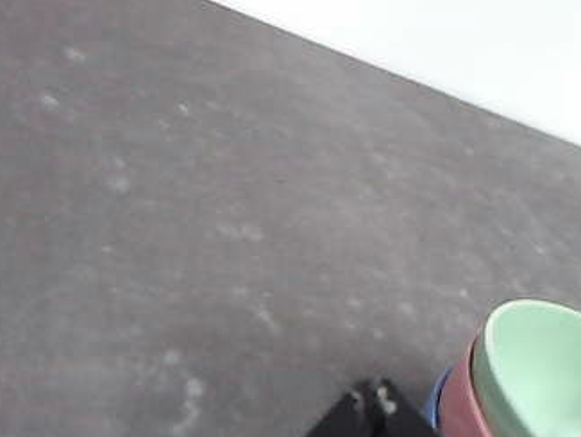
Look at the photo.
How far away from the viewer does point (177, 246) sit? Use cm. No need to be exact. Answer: 49 cm.
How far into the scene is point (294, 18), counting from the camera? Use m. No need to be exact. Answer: 0.86 m.
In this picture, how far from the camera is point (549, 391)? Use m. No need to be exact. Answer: 0.41 m.
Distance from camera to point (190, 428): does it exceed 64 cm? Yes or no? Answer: No.
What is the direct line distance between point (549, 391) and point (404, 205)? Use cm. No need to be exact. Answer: 28 cm.
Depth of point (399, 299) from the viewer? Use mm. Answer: 549 mm.
